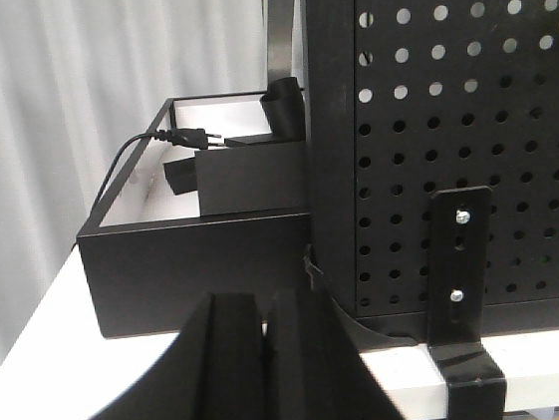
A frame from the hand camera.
Question: What's the z-distance of the surface at 548,30 from the camera?
Answer: Approx. 8.4 inches

Question: Does the camera see the black pegboard at 514,162 at a greater distance than the desk at 47,351?
Answer: No

Question: Depth to the surface at 459,376, please.
Answer: Approx. 10.0 inches

Question: Tell me the distance between the camera and the surface at 139,226.
Answer: Approx. 10.8 inches

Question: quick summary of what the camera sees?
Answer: An open black box with a plug on a cord and other dark items in it sits on a white surface beside a black perforated panel, with a pale curtain-like backdrop behind and dark gripper fingers blurred at the bottom.

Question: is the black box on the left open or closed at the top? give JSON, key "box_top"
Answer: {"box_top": "open"}

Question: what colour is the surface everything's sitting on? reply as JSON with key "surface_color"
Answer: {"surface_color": "white"}

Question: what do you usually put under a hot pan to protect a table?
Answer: a trivet

